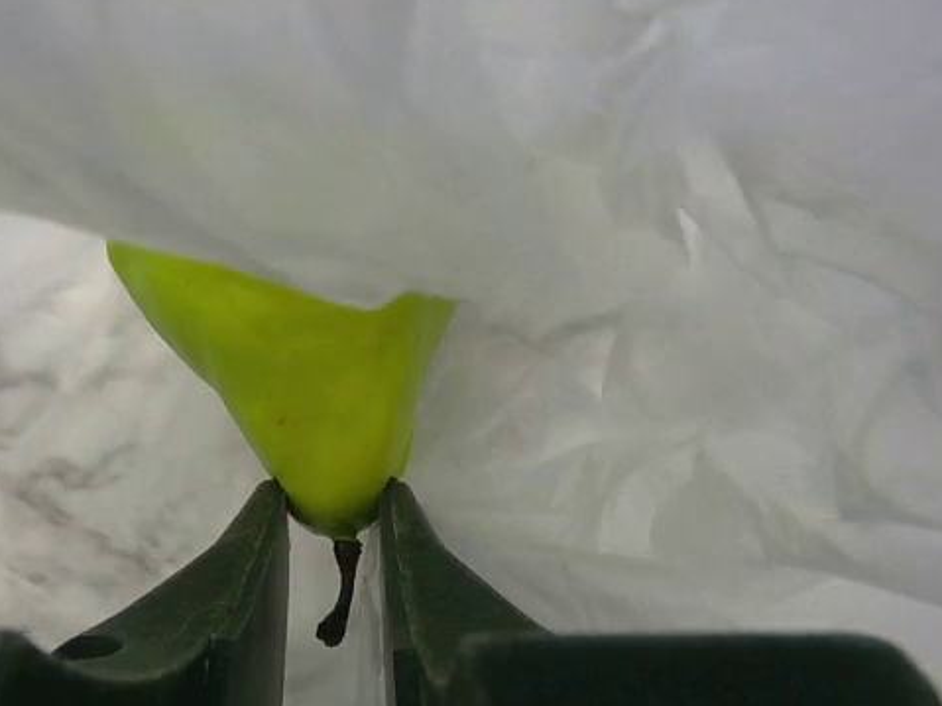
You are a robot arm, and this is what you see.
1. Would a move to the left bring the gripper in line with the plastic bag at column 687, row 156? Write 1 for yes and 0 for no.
0
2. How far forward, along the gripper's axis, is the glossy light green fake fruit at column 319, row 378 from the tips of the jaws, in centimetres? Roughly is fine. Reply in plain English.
The approach depth from the fingertips to the glossy light green fake fruit at column 319, row 378 is about 2 centimetres.
